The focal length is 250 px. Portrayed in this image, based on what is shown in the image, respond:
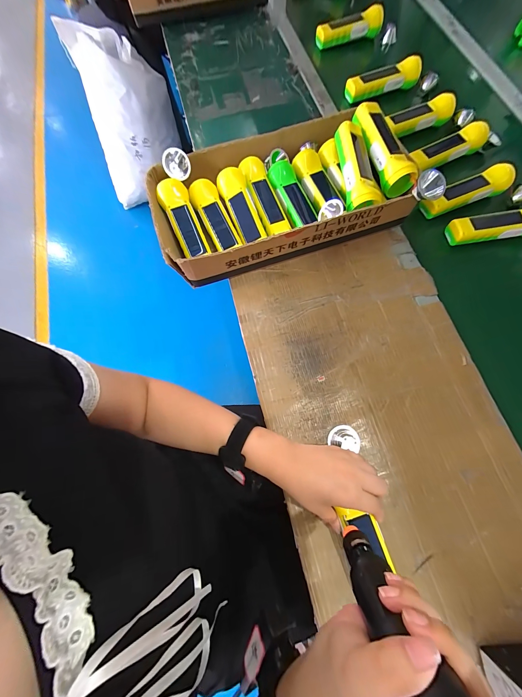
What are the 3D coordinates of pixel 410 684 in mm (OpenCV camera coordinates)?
(76, 171, 129)

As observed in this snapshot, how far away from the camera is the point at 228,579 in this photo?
0.391 meters

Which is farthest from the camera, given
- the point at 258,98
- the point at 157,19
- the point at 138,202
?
the point at 138,202

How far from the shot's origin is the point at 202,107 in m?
0.601

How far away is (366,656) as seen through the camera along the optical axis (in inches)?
5.66

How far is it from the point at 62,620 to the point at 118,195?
1.625m

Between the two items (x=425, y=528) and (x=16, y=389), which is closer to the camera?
(x=16, y=389)

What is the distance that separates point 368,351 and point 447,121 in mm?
576

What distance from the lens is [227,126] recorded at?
0.610 metres

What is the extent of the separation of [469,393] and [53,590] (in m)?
0.495

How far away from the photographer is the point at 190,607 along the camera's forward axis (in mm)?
196

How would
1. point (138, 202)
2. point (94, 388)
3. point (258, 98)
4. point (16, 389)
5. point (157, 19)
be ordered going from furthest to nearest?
point (138, 202) → point (157, 19) → point (258, 98) → point (94, 388) → point (16, 389)

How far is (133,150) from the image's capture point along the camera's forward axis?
114.8 centimetres

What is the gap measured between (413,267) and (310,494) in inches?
16.37

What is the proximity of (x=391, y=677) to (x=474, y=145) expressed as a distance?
0.791 meters

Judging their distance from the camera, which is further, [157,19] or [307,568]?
[157,19]

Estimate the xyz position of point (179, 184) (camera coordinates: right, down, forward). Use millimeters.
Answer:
(-138, -277, 430)

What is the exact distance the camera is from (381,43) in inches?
27.01

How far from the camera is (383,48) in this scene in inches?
27.61

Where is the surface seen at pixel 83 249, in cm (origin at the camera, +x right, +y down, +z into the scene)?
(-119.0, -66.0, 169.6)

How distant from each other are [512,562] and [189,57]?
1.168 meters

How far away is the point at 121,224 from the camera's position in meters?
1.413

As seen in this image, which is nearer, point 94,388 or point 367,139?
point 94,388
